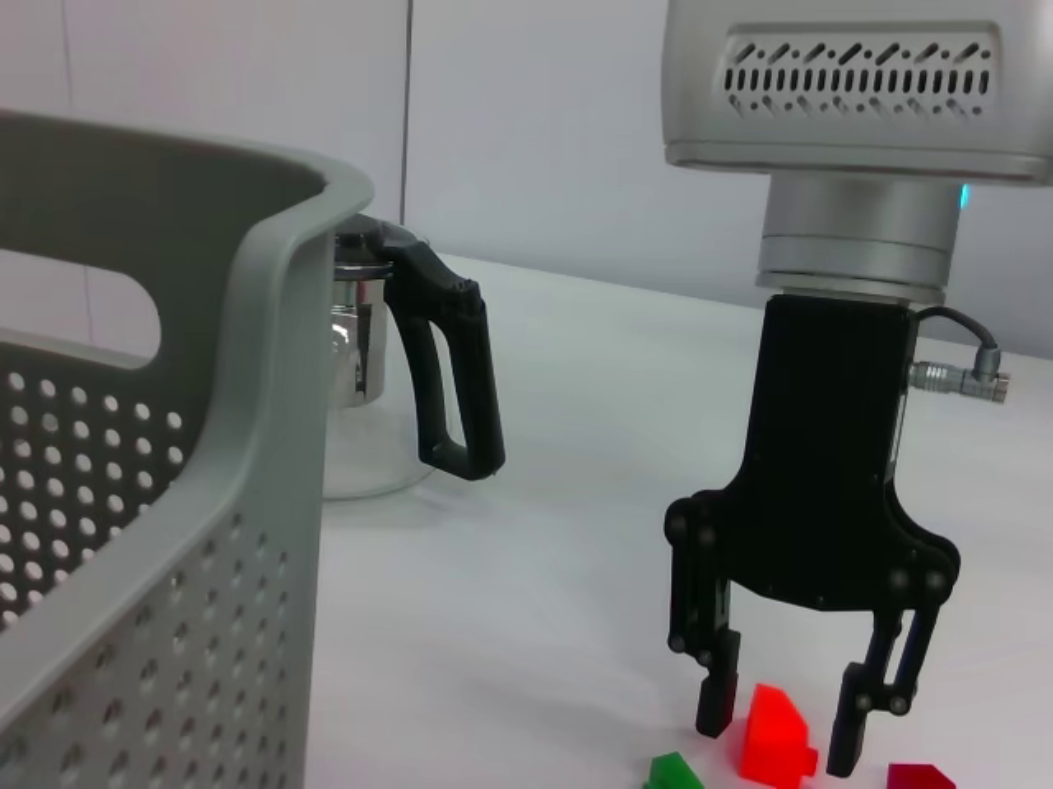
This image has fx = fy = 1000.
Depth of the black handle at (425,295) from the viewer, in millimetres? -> I'd estimate 422 millimetres.
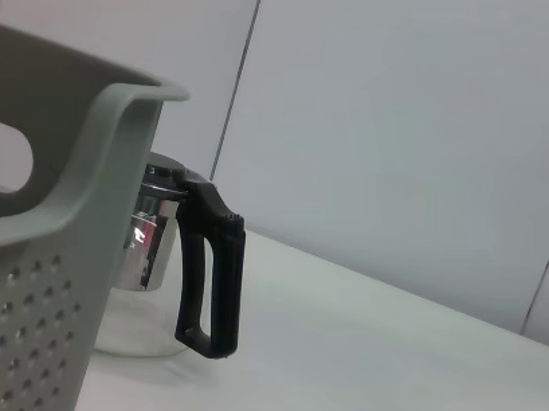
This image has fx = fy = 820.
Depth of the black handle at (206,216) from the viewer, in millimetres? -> I'd estimate 491 millimetres.
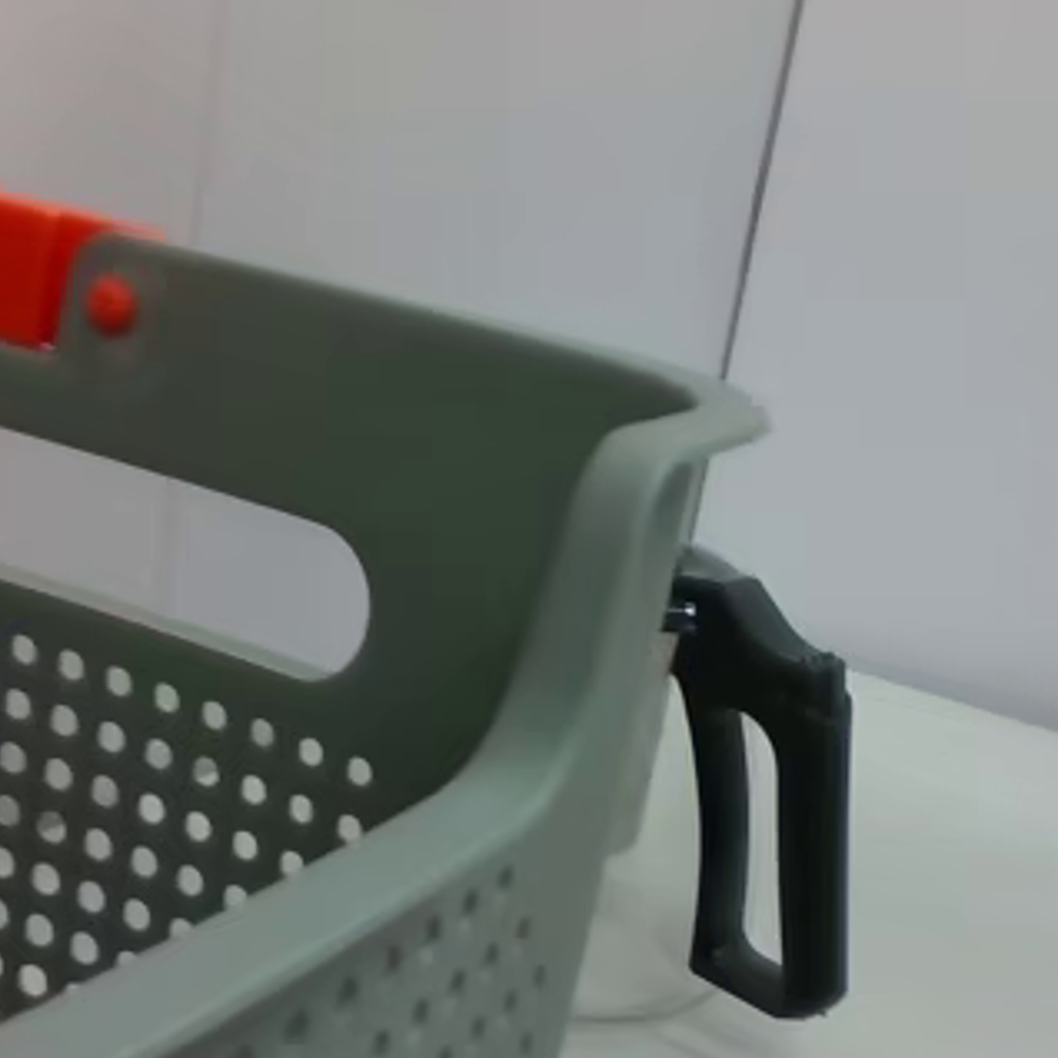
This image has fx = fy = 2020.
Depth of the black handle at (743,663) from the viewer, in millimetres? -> I'd estimate 481 millimetres.
